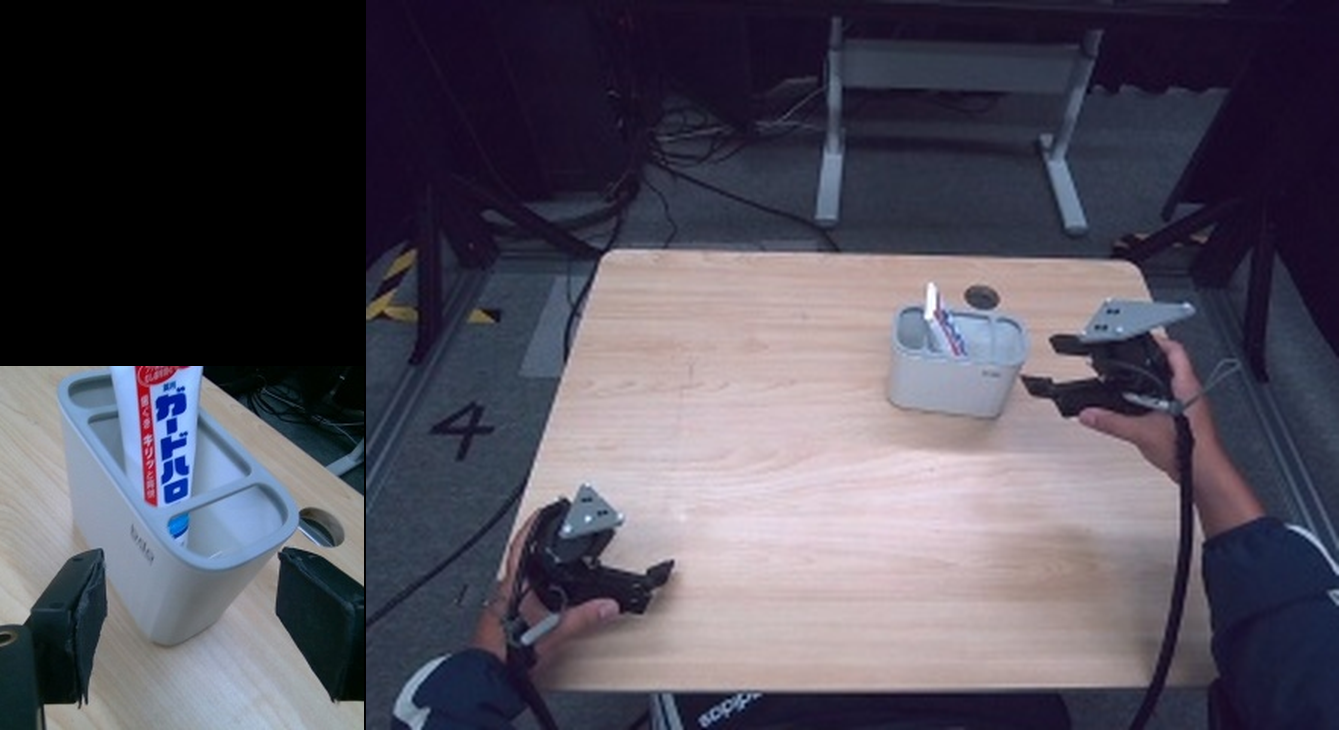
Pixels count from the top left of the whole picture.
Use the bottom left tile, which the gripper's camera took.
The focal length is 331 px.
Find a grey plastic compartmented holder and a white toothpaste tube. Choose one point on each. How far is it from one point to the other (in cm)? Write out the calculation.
Grey plastic compartmented holder: pixel (147, 554), depth: about 15.9 cm
White toothpaste tube: pixel (158, 428), depth: about 17.4 cm
Offset across the image: about 6.6 cm
Depth offset = 17.4 - 15.9 = 1.5 cm
Total distance = sqrt(offset across the image^2 + depth offset^2) = sqrt(6.6^2 + 1.5^2) = 6.8 cm
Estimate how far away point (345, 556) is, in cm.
30.8
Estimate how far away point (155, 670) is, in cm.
22.0
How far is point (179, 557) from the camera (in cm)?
13.8
